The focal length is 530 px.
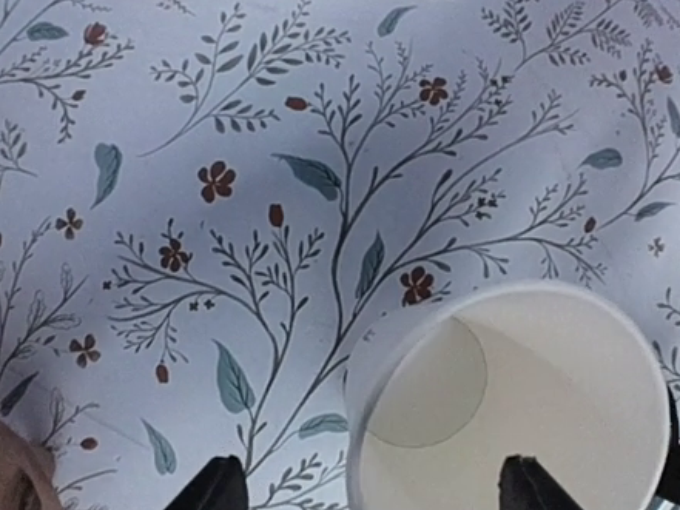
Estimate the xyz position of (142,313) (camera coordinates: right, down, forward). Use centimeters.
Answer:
(-8.3, 2.5, 21.1)

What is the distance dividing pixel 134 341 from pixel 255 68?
12.8 centimetres

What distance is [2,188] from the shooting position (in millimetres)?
205

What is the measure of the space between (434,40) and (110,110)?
15.1 centimetres

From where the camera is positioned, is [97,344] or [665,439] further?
[97,344]

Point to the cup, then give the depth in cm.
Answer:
[532, 427], 17.6 cm

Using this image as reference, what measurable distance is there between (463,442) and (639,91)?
0.202 metres

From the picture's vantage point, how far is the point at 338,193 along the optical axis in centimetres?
22.2

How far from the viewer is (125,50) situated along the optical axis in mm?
213

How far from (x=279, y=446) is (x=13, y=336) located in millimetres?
128

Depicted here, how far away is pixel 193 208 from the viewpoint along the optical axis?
0.215 meters

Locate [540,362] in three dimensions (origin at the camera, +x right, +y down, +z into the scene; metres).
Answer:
(0.071, 0.039, 0.176)

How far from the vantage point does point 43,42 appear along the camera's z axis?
0.208m

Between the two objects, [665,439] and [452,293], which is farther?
[452,293]

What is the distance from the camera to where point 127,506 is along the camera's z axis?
20.7 centimetres

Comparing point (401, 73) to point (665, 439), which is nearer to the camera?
point (665, 439)

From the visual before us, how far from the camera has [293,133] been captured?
22.0cm

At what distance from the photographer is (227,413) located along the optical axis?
0.700 feet
